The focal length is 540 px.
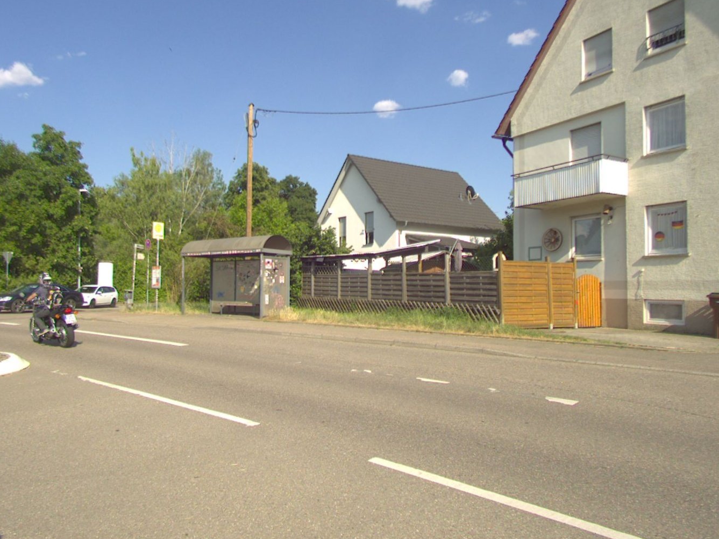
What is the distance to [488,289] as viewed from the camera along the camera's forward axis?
14856mm

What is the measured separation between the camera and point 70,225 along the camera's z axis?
1465 inches

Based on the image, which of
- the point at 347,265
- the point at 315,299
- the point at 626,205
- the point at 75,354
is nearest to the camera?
the point at 75,354

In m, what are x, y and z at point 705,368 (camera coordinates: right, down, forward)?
(5.37, 1.51, 8.85)

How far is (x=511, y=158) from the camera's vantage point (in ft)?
64.9

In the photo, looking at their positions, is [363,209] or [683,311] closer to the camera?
[683,311]

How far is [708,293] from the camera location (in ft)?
46.1

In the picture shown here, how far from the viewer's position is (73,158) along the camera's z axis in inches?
1473

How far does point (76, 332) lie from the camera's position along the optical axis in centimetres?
1051

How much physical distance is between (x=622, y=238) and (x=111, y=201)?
44.8 metres

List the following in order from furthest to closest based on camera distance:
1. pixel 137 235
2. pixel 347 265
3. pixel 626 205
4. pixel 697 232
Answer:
pixel 137 235 > pixel 347 265 > pixel 626 205 > pixel 697 232

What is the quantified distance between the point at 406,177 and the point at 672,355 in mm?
30460

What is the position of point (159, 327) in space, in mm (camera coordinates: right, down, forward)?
(-6359, 1801, 16617)

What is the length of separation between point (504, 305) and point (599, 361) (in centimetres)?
486

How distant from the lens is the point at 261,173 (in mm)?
77312

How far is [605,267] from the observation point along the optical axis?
1653 centimetres

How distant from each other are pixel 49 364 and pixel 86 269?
1304 inches

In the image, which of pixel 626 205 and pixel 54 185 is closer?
pixel 626 205

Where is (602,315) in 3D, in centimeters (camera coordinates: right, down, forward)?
(711, 132, 1649)

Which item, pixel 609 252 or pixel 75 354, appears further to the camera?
pixel 609 252

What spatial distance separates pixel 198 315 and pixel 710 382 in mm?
16533

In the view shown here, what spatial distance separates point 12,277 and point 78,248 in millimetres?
5928

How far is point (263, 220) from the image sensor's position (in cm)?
3226
